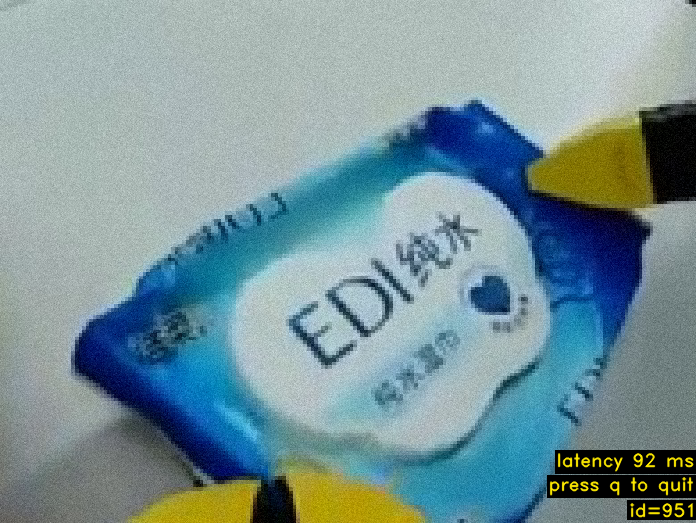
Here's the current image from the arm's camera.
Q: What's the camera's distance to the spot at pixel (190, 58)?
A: The estimated depth of the spot at pixel (190, 58) from the camera is 26.7 cm.
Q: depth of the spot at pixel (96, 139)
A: From the lens, the spot at pixel (96, 139) is about 22.7 cm away.
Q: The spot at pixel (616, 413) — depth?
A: Looking through the camera, the spot at pixel (616, 413) is about 20.1 cm away.
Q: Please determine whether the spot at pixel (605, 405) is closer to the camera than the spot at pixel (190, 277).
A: no
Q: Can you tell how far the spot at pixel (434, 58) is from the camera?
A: The spot at pixel (434, 58) is at a depth of 30.4 cm.
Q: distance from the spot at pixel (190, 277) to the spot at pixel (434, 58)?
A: The actual distance between the spot at pixel (190, 277) and the spot at pixel (434, 58) is close to 21.6 cm.
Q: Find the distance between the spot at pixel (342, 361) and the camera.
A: The z-distance from the camera to the spot at pixel (342, 361) is 14.7 cm.
